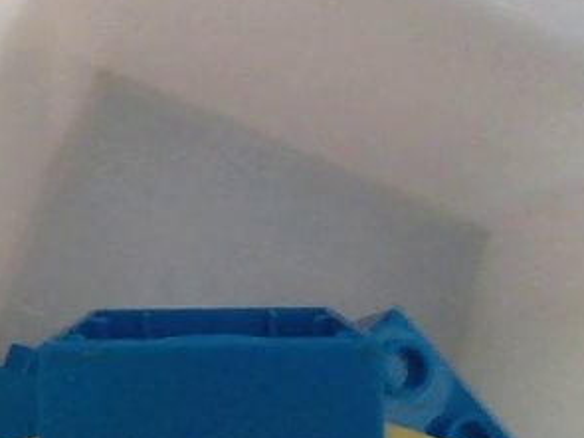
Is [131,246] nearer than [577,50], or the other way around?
[577,50]

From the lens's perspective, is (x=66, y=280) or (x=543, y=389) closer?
(x=543, y=389)

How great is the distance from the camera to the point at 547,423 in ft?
0.442

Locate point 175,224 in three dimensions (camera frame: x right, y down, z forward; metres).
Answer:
(-0.026, 0.001, 0.171)

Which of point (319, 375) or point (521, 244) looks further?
point (521, 244)

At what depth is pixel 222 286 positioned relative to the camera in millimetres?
171

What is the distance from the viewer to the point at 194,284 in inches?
6.69

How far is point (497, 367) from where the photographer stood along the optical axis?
0.159 m

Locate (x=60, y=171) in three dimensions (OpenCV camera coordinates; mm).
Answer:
(-51, -10, 167)

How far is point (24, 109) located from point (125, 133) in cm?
5.4

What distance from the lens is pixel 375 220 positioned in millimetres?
183

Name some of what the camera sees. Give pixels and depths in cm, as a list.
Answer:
- blue lego [214,429]: 7.1 cm

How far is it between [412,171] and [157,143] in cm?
5.7

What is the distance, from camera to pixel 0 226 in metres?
0.138

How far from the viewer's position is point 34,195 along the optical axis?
0.527 feet

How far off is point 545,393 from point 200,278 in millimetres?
72

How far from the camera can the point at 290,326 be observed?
0.094m

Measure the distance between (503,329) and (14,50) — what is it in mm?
110
